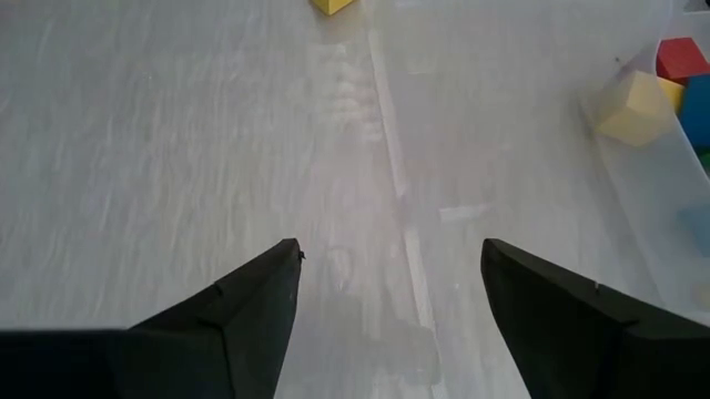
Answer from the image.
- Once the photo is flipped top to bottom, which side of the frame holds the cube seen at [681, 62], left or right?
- Right.
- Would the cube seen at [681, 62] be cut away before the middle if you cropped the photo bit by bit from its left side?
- No.
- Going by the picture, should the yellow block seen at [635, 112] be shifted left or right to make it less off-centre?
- Left.
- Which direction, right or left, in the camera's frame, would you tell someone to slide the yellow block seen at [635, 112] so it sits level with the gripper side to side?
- Left.
